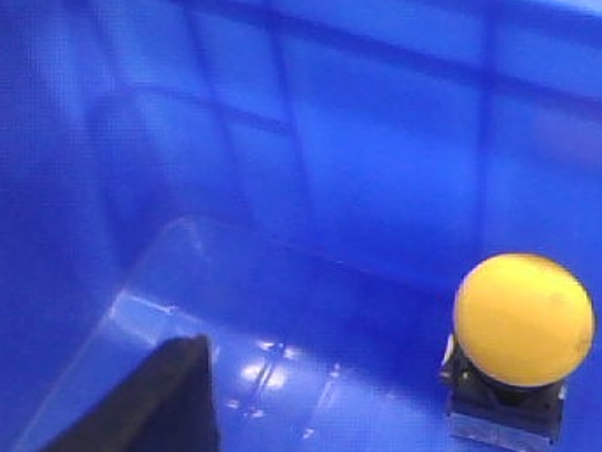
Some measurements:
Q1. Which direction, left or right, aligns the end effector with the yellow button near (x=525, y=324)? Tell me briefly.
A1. Looks like right.

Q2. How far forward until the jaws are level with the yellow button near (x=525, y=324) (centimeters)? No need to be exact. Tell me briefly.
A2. I'd say 11 centimetres.

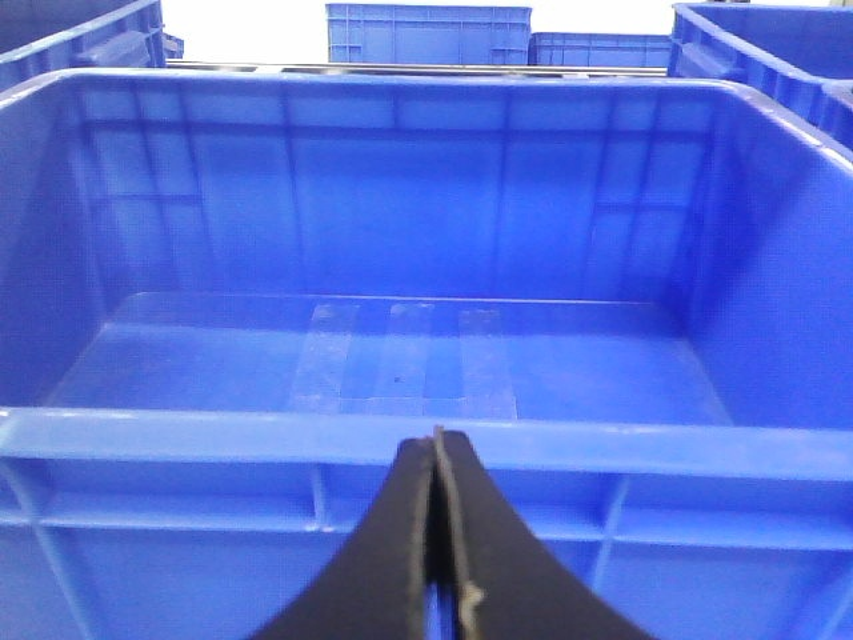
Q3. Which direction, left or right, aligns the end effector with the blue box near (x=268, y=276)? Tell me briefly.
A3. Looks like left.

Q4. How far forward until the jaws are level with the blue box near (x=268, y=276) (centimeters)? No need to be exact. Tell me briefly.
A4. I'd say 35 centimetres.

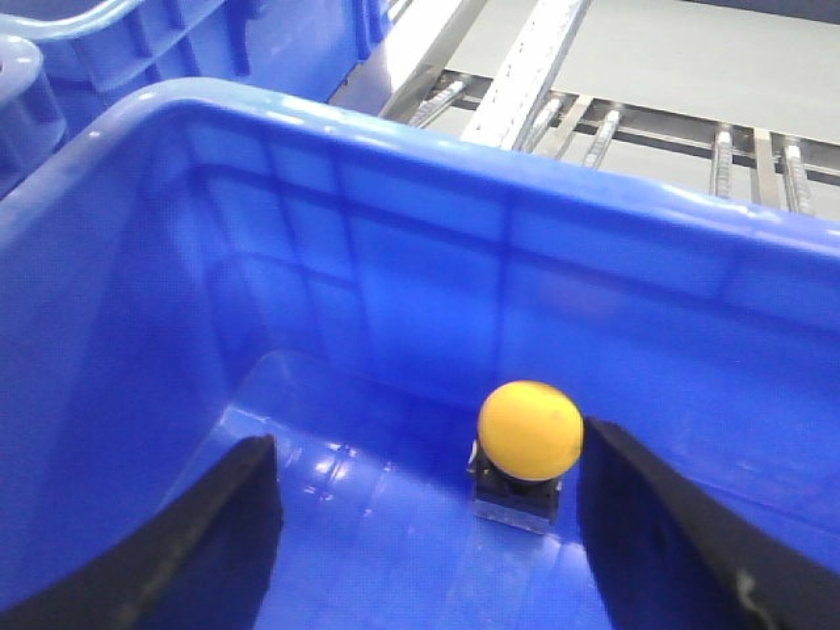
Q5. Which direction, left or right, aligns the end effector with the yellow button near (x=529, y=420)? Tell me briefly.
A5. Looks like right.

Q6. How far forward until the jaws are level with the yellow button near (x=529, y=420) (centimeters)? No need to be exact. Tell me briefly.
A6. I'd say 11 centimetres.

